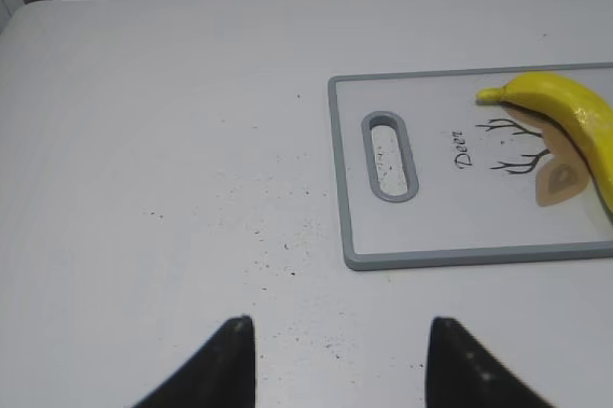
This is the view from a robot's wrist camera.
The distance between the lens and the banana at pixel column 587, row 136 is 42.3 centimetres.
The left/right gap between the gripper fingers and the banana at pixel column 587, row 136 measures 19.9 centimetres right.
For the fingertips to be even with the board at pixel column 350, row 222, the arm must advance 27.9 centimetres.
